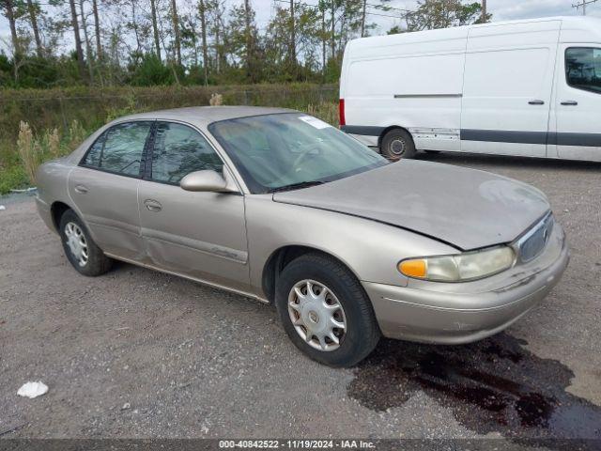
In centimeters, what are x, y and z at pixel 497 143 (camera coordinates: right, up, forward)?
(331, 138, 852)

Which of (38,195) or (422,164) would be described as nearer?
(422,164)

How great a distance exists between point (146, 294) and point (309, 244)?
2003 mm

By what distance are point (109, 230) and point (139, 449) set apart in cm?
215

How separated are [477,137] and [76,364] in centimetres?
745

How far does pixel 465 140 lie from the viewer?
886 cm

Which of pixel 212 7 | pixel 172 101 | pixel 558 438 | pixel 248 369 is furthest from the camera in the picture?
pixel 212 7

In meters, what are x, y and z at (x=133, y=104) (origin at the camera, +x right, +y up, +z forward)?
(-4.47, 3.23, 13.58)

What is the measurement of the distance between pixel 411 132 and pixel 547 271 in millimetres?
6952

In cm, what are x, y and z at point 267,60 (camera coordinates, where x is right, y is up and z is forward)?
(-221, 1091, 3353)

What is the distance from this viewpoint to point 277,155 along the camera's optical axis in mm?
3539

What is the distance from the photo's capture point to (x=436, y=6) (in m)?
37.9

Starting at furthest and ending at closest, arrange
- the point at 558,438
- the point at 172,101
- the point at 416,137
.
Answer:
the point at 172,101 → the point at 416,137 → the point at 558,438

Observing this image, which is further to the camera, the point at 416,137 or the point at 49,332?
the point at 416,137

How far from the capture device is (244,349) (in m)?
3.31

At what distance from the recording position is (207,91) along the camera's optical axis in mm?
20375

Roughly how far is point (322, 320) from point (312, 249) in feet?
1.37

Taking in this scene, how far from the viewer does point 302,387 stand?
2854 millimetres

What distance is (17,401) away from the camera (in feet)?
9.55

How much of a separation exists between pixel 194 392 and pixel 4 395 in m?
1.14

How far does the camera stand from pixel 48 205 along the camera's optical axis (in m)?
4.79

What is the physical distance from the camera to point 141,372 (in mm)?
3104

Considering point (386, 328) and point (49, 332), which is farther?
point (49, 332)
